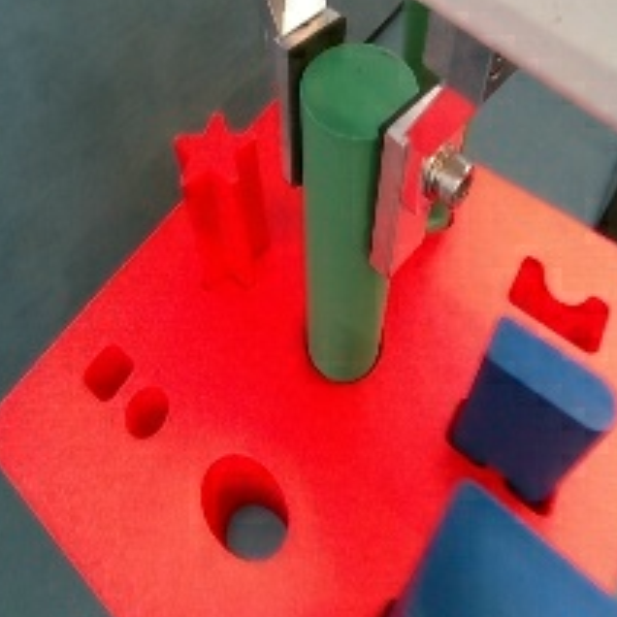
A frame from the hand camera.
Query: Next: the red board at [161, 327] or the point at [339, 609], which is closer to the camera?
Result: Pretty sure it's the point at [339, 609].
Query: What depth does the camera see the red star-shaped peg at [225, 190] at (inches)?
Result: Roughly 7.3 in.
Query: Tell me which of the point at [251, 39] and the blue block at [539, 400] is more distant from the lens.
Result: The more distant is the point at [251, 39].
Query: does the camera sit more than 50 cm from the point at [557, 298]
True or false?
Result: false
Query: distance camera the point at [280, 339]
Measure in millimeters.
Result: I'd estimate 208 mm.
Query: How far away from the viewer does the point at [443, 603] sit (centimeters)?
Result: I'd say 6.7 cm.
